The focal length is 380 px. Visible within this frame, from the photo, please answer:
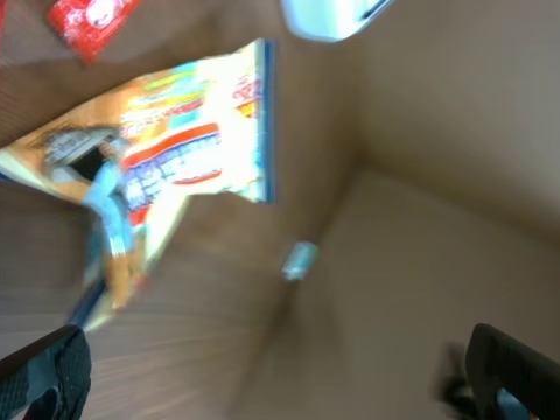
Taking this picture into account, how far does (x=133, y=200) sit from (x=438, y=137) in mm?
694

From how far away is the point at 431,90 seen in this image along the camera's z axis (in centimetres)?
63.8

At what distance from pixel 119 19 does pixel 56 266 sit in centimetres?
15.9

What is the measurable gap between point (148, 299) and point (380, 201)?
838 mm

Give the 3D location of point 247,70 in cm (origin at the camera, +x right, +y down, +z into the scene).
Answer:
(-2.4, -10.4, 28.1)

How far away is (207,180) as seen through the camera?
0.268m

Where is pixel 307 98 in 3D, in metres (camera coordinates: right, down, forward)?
(0.036, -0.149, 0.507)

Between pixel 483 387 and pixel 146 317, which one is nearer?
pixel 483 387

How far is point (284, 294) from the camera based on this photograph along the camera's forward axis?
953 millimetres

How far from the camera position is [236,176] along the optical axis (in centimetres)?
29.1

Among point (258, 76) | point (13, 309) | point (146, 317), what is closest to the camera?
point (13, 309)

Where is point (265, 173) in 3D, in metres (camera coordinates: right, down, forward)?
(-0.013, -0.032, 0.327)

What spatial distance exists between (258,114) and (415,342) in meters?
0.870

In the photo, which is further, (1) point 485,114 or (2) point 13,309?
(1) point 485,114

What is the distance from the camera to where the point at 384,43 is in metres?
0.588

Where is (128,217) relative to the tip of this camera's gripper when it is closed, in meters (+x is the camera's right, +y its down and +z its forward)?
(-0.083, -0.030, 0.114)

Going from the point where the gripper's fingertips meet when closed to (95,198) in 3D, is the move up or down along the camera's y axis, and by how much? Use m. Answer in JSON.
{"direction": "up", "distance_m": 0.039}

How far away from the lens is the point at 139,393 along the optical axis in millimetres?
449

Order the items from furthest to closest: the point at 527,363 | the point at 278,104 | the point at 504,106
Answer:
the point at 504,106, the point at 278,104, the point at 527,363

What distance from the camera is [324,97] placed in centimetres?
56.6

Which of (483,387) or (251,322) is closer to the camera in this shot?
(483,387)

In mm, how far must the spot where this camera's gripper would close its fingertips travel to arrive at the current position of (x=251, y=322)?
720

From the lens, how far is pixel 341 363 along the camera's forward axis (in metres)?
0.987

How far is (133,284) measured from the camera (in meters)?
0.218

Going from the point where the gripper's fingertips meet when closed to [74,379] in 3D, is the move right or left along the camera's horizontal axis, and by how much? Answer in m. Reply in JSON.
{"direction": "left", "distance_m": 0.048}

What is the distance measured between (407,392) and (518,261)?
438 mm

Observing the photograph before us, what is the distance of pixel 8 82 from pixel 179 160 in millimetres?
96
